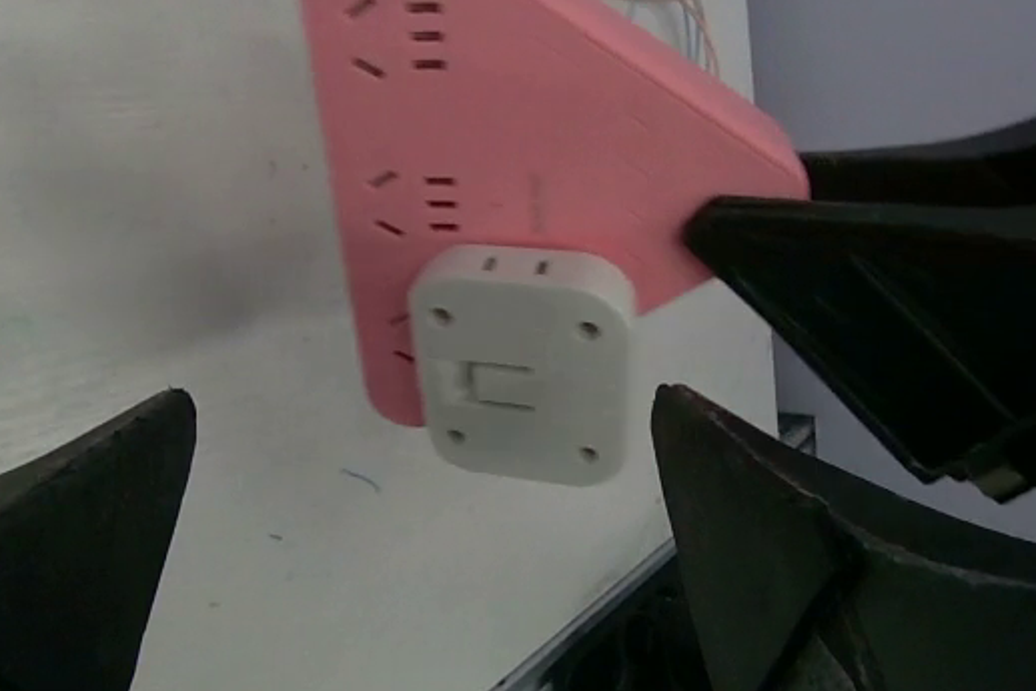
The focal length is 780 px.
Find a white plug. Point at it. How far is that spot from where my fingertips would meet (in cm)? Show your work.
Where the fingertips would meet: at (424, 400), depth ≈ 14.8 cm
White plug: at (524, 329), depth ≈ 18.3 cm
Forward = object depth − fingertip depth = 18.3 − 14.8 = 3.5 cm
Right of the fingertips ≈ 2.1 cm
Down from the fingertips ≈ -1.1 cm
Total distance = √(forward² + right² + down²) = √(3.5² + 2.1² + (-1.1)²) = 4.2 cm
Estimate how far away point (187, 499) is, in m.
0.27
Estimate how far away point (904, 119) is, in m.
0.61
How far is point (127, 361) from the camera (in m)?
0.26
